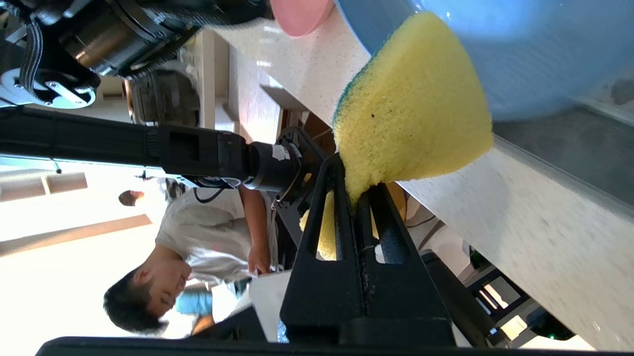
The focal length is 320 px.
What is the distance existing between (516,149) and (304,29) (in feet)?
1.12

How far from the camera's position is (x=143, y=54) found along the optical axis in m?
0.23

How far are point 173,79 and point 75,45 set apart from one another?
1077 millimetres

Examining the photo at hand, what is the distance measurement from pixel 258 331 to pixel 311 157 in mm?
373

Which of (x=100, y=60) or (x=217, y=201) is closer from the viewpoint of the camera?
(x=100, y=60)

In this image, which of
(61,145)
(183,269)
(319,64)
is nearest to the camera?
(61,145)

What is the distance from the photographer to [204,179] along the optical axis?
47.4 cm

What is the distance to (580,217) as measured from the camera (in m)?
0.23

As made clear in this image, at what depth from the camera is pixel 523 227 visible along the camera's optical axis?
0.27 m

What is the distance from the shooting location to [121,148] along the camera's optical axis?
399mm

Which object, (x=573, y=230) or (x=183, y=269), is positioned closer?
(x=573, y=230)

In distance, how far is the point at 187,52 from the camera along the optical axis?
48.12 inches

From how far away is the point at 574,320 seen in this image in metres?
0.25

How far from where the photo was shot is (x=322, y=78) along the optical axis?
1.623ft

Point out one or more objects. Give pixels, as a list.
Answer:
- plate (520, 55)
- sponge (411, 109)

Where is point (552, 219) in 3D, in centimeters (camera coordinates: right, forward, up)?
(18.5, 24.9, -3.1)

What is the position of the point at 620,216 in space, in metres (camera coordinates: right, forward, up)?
(0.205, 0.214, -0.025)
